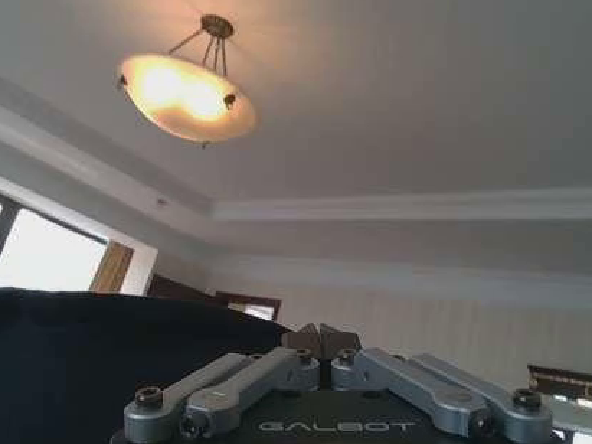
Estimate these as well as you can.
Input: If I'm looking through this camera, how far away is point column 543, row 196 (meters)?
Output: 2.83 m
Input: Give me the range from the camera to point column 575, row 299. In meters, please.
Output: 3.52 m
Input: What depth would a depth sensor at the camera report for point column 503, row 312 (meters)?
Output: 3.78 m
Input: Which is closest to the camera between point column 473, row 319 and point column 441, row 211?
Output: Point column 441, row 211
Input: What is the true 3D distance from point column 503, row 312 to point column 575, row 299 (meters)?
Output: 0.46 m
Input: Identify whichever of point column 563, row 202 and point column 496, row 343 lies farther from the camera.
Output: Point column 496, row 343
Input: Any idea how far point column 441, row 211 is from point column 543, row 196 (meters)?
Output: 0.56 m
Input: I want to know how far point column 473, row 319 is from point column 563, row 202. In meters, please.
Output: 1.37 m
